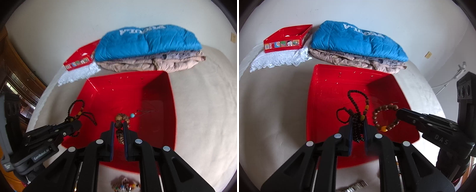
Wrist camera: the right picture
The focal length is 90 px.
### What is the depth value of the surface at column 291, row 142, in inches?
5.6

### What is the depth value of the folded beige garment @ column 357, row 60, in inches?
13.8

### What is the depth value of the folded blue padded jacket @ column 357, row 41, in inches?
12.4

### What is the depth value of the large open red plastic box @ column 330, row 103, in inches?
9.2

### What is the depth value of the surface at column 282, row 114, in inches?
6.5

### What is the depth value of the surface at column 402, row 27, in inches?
18.7

